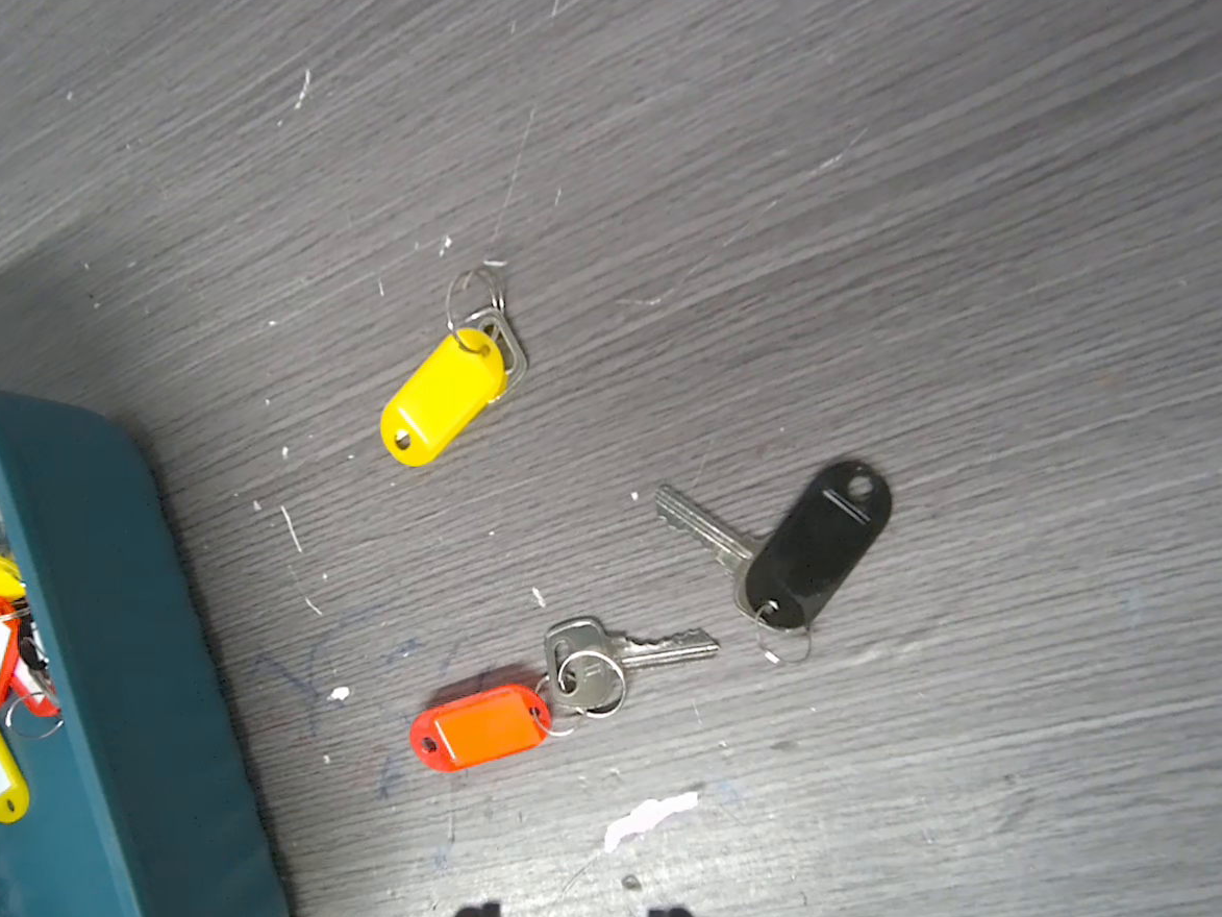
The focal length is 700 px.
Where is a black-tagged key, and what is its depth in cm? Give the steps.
Location: (841, 512)
Edge pixels: (759, 619), (873, 469)
Span in pixels = sqrt((873 - 759)^2 + (619 - 469)^2) = 188 px
Physical span: about 5.0 cm
Distance = focal length * physical span / span in pixels = 700 * 5.0 / 188 = 18.6 cm
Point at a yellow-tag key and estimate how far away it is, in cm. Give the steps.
Location: (472, 368)
Edge pixels: (412, 466), (502, 298)
Span in pixels = sqrt((502 - 412)^2 + (466 - 298)^2) = 191 px
Physical span: about 5.8 cm
Distance = focal length * physical span / span in pixels = 700 * 5.8 / 191 = 21.3 cm
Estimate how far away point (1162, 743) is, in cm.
17.8
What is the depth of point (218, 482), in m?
0.26
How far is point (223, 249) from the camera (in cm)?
25.1
